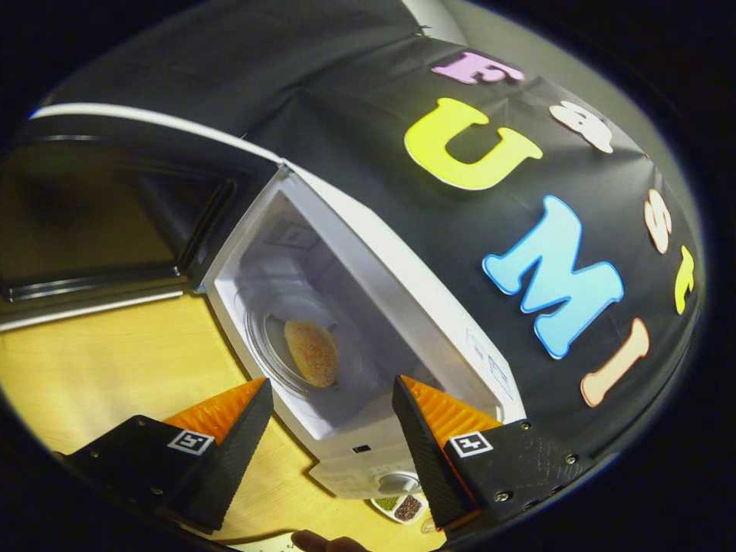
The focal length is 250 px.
the orange crumbed oval food @ x=311, y=352 to point x=173, y=317 dist	196 millimetres
the orange crumbed oval food @ x=311, y=352/point x=489, y=194 farther from lens	Point x=489, y=194
range to point x=524, y=247	466 millimetres
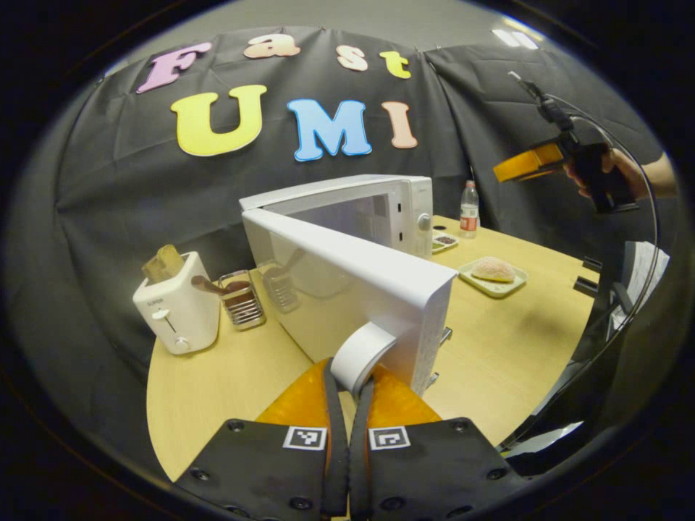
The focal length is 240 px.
point x=247, y=386 to the white toaster @ x=175, y=307 dist	209 millimetres
point x=199, y=189/the white toaster @ x=175, y=307 farther from lens	Point x=199, y=189
range to point x=247, y=386	312 millimetres
